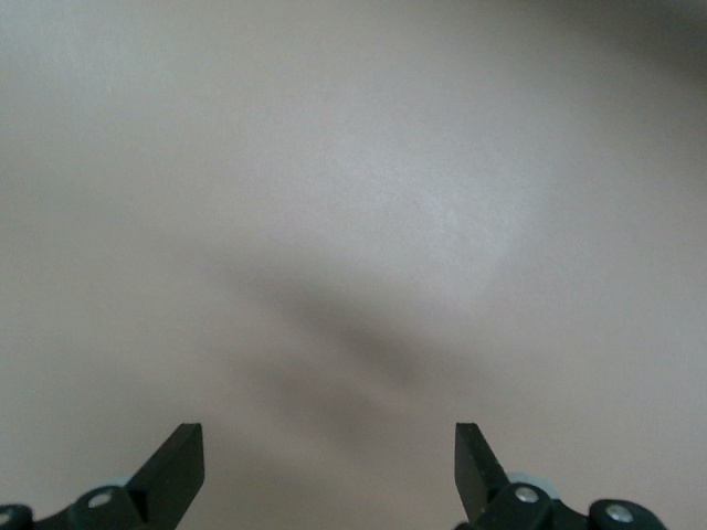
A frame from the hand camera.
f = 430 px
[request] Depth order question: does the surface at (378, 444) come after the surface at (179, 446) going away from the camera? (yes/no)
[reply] Yes.
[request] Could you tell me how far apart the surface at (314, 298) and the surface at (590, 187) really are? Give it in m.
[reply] 0.255 m.
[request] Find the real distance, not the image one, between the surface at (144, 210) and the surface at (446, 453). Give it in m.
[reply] 0.351 m.
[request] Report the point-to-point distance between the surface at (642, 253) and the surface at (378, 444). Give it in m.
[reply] 0.281 m.
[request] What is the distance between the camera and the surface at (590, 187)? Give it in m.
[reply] 0.358 m.
